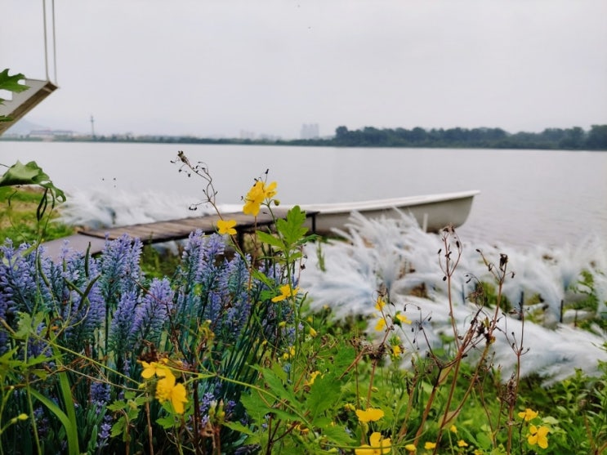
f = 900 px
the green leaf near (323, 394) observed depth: 97 cm.
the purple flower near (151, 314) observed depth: 109 cm.
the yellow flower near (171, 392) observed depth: 91 cm.
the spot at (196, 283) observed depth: 117 cm.
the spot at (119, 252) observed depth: 112 cm.
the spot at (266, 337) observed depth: 116 cm.
